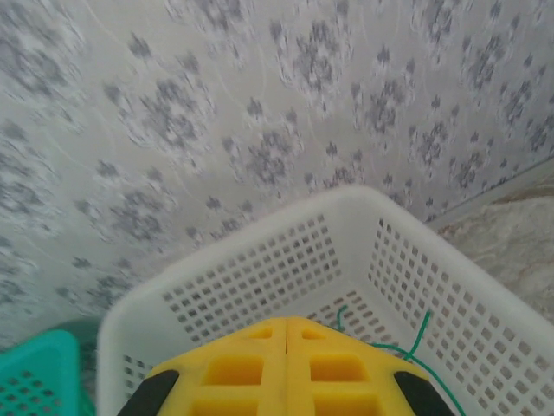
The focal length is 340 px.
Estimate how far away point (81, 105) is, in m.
0.212
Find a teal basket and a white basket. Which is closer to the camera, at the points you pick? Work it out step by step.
Teal basket: at (41, 368), depth: about 27.4 cm
White basket: at (343, 246), depth: about 34.2 cm
Comparison: 27.4 < 34.2
Closer: teal basket
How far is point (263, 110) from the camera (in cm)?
26.1
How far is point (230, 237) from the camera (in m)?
0.308
